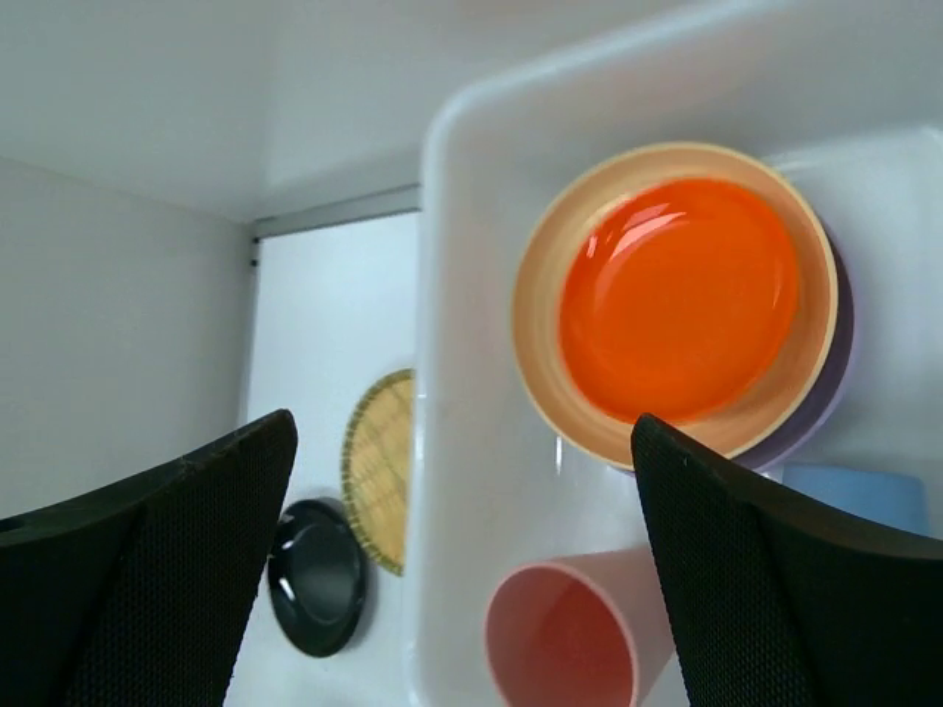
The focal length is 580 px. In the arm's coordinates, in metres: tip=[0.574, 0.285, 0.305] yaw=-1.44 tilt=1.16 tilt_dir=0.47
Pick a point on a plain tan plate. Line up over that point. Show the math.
Plain tan plate: pixel (744, 423)
Going straight down, the gripper lands at: (740, 440)
Offset right in the picture ≈ 0.013 m
Offset up in the picture ≈ 0.009 m
Picture right, in the arm's axes = (cos(yaw), sin(yaw)) = (cos(-1.44), sin(-1.44)) = (0.130, -0.991)
Picture up, in the arm's axes = (-sin(yaw), cos(yaw)) = (0.991, 0.130)
Move = offset right × picture right + offset up × picture up = 0.013 × (0.130, -0.991) + 0.009 × (0.991, 0.130) = (0.011, -0.012) m
Target = tip + move = (0.574, 0.285) + (0.011, -0.012) = (0.585, 0.273) m
Length of the move = √(0.011² + (-0.012)²) = 0.016 m
Lined up before moving (within 0.02 m)? 0.016 < 0.02, so yes
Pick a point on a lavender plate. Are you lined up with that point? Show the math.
Lavender plate: pixel (811, 416)
Going straight down, the gripper lands at: (740, 440)
Offset right in the picture ≈ 0.045 m
Offset up in the picture ≈ 0.012 m
Picture right, in the arm's axes = (cos(yaw), sin(yaw)) = (cos(-1.44), sin(-1.44)) = (0.130, -0.991)
Picture up, in the arm's axes = (-sin(yaw), cos(yaw)) = (0.991, 0.130)
Move = offset right × picture right + offset up × picture up = 0.045 × (0.130, -0.991) + 0.012 × (0.991, 0.130) = (0.018, -0.043) m
Target = tip + move = (0.574, 0.285) + (0.018, -0.043) = (0.592, 0.242) m
Length of the move = √(0.018² + (-0.043)²) = 0.047 m
Lined up (within 0.02 m)? 0.047 ≥ 0.02, so no
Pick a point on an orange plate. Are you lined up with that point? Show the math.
Orange plate: pixel (682, 287)
Going straight down, the gripper lands at: (740, 440)
Offset right in the picture ≈ -0.017 m
Offset up in the picture ≈ 0.092 m
Picture right, in the arm's axes = (cos(yaw), sin(yaw)) = (cos(-1.44), sin(-1.44)) = (0.130, -0.991)
Picture up, in the arm's axes = (-sin(yaw), cos(yaw)) = (0.991, 0.130)
Move = offset right × picture right + offset up × picture up = -0.017 × (0.130, -0.991) + 0.092 × (0.991, 0.130) = (0.089, 0.029) m
Target = tip + move = (0.574, 0.285) + (0.089, 0.029) = (0.663, 0.314) m
Length of the move = √(0.089² + 0.029²) = 0.094 m
Lined up (within 0.02 m)? 0.094 ≥ 0.02, so no
